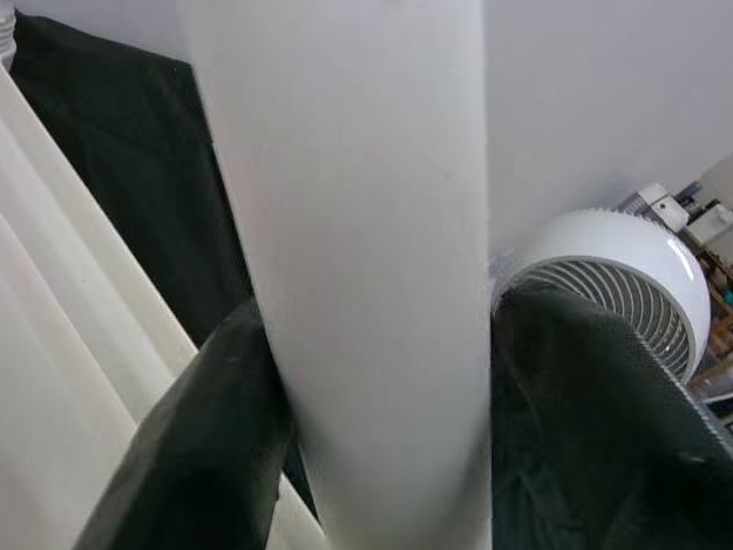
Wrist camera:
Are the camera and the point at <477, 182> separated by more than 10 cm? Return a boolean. False
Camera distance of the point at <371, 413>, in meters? 0.068 m.
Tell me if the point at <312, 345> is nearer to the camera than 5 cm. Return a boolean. False
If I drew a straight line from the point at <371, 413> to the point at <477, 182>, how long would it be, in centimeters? 3.5 cm.
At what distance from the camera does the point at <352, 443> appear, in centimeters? 7.1 cm.
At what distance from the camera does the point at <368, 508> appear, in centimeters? 7.7 cm.
